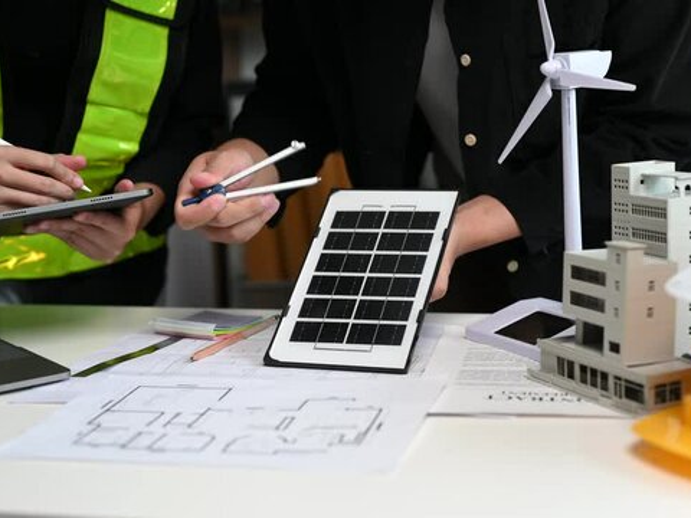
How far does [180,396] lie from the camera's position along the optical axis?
41.3 inches

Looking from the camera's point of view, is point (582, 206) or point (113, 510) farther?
point (582, 206)

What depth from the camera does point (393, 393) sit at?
1031 millimetres

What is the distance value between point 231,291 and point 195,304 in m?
0.10

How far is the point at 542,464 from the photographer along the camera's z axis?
2.79ft

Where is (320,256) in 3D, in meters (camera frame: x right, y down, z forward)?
(-0.03, 0.00, 1.23)

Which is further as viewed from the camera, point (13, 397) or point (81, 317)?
point (81, 317)

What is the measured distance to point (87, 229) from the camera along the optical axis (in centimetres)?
140

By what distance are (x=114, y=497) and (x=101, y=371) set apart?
0.34 metres

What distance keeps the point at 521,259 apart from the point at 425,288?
36 centimetres

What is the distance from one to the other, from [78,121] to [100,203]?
1.42 ft

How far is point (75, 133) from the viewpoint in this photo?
159 centimetres

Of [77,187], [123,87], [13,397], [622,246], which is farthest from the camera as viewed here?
[123,87]

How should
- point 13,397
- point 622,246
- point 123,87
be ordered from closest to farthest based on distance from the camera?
point 622,246
point 13,397
point 123,87

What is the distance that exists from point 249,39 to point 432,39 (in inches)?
61.1

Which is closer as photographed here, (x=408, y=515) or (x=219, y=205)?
(x=408, y=515)

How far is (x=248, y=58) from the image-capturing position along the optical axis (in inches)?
120

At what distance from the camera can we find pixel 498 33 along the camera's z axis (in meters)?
1.46

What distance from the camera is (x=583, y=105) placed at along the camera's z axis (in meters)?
1.46

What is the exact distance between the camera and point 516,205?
1.39 metres

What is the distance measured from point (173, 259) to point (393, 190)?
180cm

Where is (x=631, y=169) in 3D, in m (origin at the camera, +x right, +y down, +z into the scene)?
(0.27, -0.09, 1.02)

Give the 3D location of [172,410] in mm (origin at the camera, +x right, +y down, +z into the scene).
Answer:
(-161, 141, 1010)
